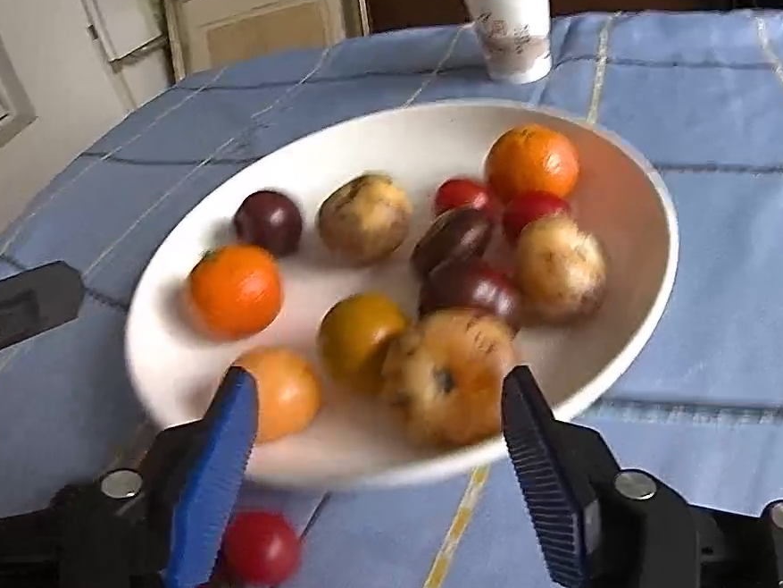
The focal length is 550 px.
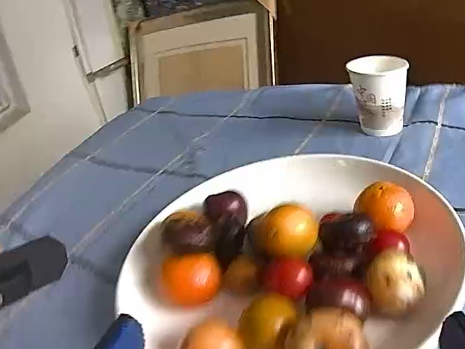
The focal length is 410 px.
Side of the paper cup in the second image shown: right.
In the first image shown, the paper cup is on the right.
